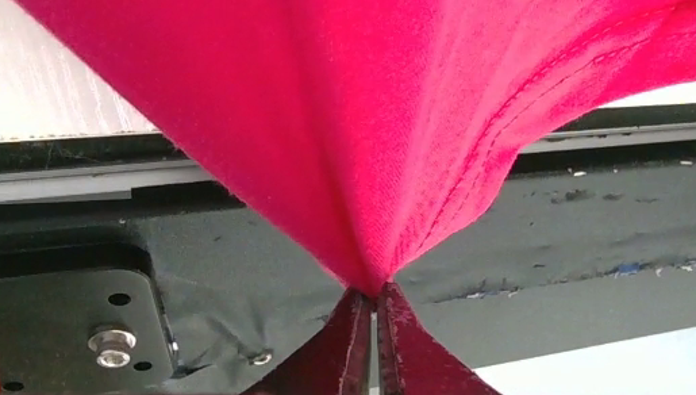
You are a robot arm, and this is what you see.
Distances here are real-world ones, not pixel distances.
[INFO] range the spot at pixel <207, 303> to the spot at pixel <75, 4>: 112 millimetres.
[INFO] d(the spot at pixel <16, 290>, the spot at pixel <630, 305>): 253 millimetres.
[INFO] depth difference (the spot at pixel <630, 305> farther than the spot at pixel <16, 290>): 109 millimetres.
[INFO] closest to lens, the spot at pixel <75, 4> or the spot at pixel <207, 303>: The spot at pixel <75, 4>.
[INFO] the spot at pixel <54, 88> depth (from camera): 130 millimetres.
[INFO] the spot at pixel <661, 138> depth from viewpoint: 205 millimetres.
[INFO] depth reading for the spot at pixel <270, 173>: 132 millimetres.
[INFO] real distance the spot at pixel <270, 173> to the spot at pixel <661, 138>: 149 millimetres.
